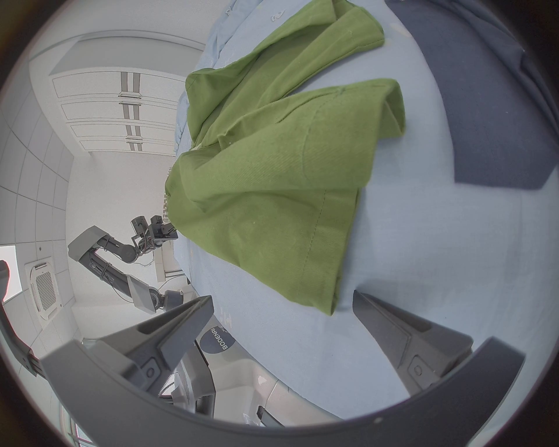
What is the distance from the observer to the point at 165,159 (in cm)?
200.4

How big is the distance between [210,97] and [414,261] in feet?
1.14

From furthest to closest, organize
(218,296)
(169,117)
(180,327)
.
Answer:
(169,117), (218,296), (180,327)

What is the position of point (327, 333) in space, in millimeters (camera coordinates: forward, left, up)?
(100, -38, -86)

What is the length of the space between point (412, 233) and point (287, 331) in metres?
0.14

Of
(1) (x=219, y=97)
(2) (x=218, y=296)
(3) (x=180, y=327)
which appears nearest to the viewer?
(3) (x=180, y=327)

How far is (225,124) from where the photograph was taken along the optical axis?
0.560ft

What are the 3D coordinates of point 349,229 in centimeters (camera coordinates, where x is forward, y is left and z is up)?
(8.7, -4.3, -0.4)

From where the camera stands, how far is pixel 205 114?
244 mm

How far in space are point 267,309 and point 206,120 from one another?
1.191 feet

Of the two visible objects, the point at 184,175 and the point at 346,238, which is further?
the point at 184,175

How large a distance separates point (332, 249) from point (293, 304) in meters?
0.07

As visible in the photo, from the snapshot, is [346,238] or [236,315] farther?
[236,315]

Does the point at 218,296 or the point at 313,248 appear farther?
the point at 218,296

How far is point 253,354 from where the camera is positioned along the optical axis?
190 mm

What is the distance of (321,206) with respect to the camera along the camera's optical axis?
0.10m

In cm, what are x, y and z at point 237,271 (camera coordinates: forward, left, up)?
(20.4, 5.8, -6.8)

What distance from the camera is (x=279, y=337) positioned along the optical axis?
0.14 m

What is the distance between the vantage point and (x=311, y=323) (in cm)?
11.2

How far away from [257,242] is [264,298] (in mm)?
67

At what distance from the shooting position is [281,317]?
0.456ft

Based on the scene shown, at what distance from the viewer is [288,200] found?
0.12 m

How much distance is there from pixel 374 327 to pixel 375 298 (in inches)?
0.70
